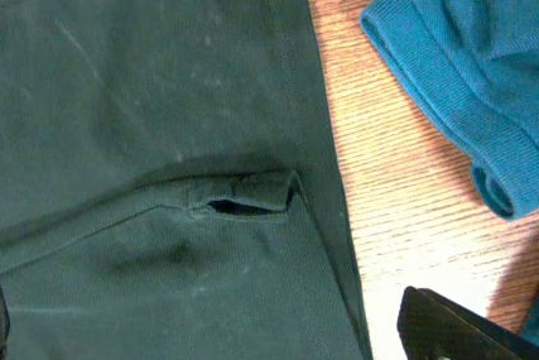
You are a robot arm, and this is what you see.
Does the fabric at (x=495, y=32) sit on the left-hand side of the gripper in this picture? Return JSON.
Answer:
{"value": false}
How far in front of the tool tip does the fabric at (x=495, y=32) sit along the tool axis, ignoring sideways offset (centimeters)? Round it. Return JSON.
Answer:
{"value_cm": 11}
